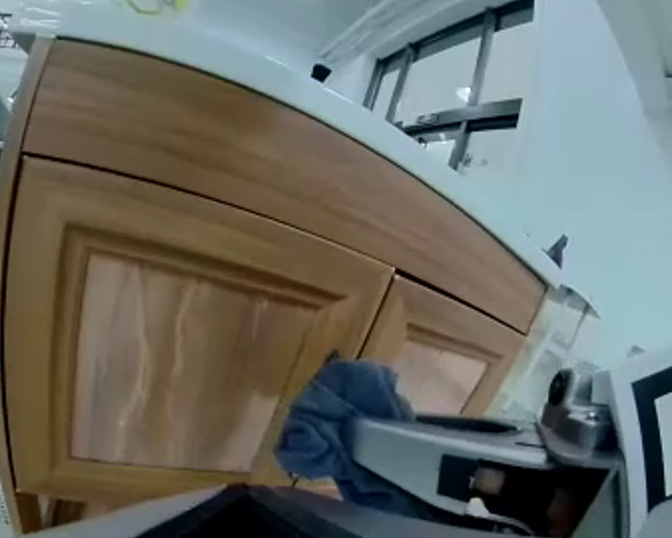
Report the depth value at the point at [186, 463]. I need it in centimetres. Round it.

20

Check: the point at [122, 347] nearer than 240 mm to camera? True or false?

True

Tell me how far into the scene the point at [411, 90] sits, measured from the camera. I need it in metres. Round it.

4.82

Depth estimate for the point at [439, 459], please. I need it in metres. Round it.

0.12

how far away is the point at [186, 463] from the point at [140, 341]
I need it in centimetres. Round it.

13

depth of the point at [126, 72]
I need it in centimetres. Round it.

14

